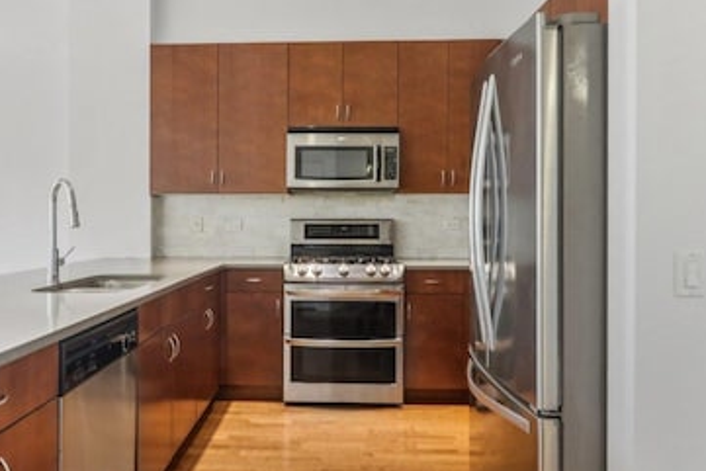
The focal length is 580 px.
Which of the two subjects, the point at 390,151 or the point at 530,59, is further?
the point at 390,151

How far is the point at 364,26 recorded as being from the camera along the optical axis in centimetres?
423

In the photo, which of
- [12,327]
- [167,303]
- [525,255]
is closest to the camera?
[12,327]

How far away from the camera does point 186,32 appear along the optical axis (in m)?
4.19

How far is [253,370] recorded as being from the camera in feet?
12.7

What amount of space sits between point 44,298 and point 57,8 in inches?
119

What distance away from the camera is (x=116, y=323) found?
1.99 m

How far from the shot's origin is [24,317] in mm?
1688

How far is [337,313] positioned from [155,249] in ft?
4.98

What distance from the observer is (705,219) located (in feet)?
5.13

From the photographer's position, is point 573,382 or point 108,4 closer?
point 573,382

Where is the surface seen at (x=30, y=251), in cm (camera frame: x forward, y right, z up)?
(419, -244, -12)

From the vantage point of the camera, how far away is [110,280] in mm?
3044

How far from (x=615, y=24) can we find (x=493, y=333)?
42.1 inches

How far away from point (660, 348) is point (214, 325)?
2.72m

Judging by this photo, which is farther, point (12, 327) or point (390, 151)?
point (390, 151)

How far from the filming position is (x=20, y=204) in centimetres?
416

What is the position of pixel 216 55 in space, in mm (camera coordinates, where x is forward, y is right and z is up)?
(4077, -995, 1298)

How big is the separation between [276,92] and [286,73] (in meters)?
0.16

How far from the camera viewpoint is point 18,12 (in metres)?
4.10

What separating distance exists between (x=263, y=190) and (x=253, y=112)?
0.57 m

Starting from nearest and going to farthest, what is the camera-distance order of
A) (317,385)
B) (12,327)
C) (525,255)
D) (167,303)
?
(12,327) → (525,255) → (167,303) → (317,385)

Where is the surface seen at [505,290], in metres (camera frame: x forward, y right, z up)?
(2.00, 0.51, -0.18)
